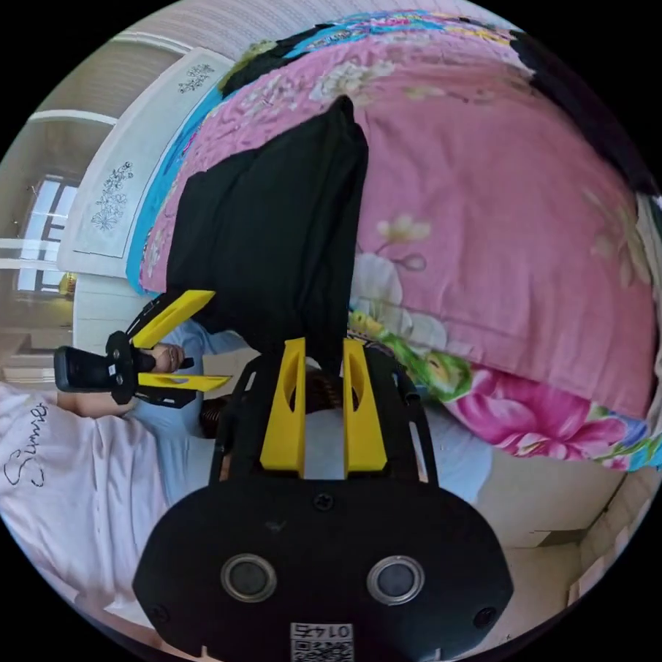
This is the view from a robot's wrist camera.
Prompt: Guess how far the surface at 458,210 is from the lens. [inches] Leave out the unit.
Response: 4.8

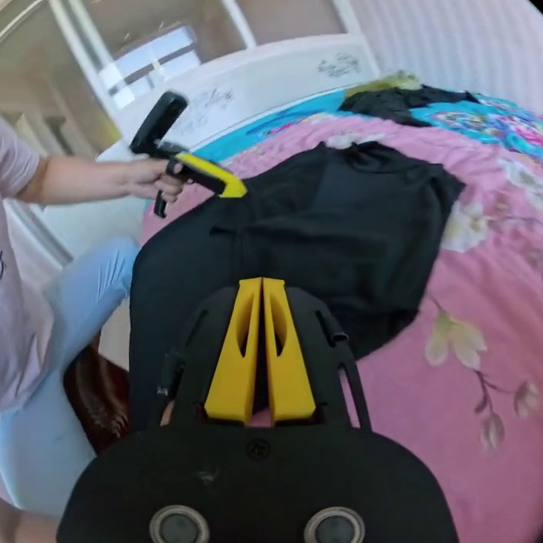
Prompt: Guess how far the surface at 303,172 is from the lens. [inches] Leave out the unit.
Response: 15.3

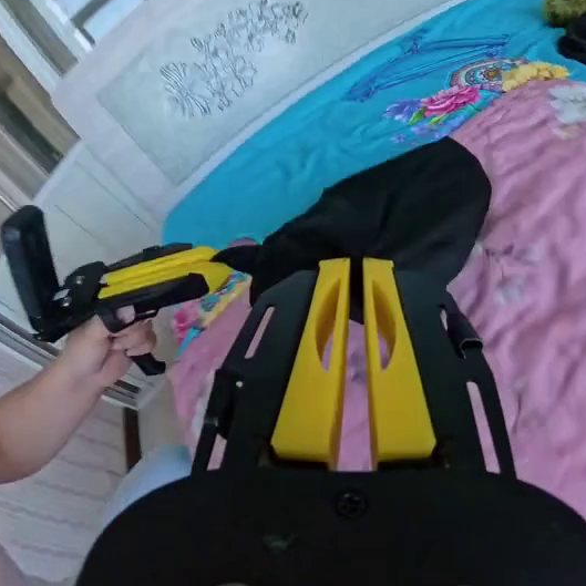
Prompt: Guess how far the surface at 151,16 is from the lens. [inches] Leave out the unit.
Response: 20.1

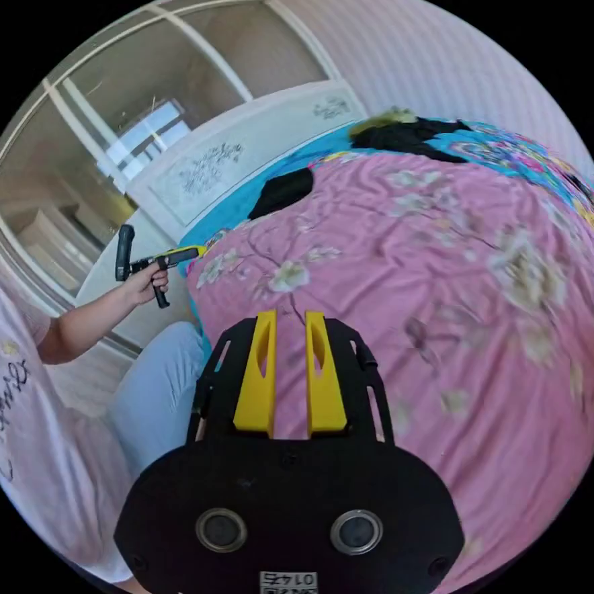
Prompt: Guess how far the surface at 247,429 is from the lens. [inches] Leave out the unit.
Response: 2.1

